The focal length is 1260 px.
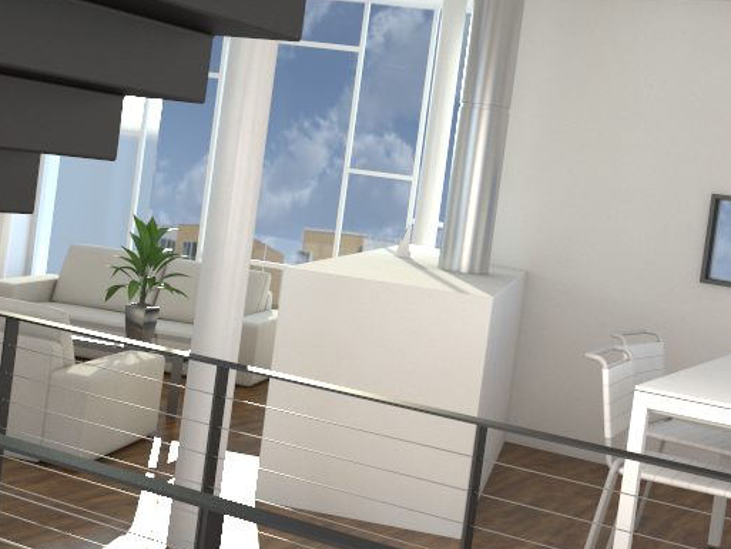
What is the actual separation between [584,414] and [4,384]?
11.0ft

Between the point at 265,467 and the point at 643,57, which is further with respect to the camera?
the point at 643,57

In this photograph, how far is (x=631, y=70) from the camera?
593 centimetres

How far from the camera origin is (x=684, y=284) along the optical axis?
583cm

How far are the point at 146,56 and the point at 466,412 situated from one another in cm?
206

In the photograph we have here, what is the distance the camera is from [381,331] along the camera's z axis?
444 centimetres

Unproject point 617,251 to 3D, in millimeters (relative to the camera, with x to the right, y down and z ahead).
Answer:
(1185, -109, 5973)

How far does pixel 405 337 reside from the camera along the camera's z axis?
14.5 feet

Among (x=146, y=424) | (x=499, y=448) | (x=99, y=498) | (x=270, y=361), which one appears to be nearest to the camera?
(x=99, y=498)

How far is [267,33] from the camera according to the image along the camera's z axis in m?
2.79

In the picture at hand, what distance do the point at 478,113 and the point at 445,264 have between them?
2.17 feet

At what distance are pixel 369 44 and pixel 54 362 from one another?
4.82 meters

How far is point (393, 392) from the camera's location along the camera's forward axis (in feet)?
14.6

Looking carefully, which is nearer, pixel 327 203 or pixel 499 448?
pixel 499 448

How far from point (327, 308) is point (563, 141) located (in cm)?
209

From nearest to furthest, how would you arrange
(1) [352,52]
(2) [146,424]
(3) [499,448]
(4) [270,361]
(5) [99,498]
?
(5) [99,498], (2) [146,424], (3) [499,448], (4) [270,361], (1) [352,52]

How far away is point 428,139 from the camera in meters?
7.79

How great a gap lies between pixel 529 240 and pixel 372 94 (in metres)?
3.04

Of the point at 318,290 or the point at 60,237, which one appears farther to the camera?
the point at 60,237

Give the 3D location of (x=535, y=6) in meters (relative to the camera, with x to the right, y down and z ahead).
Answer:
(0.83, -1.31, 6.14)

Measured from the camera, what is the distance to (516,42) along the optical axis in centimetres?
538

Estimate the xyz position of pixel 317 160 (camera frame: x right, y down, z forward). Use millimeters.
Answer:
(-347, -817, 9003)

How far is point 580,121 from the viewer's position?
6.05 metres
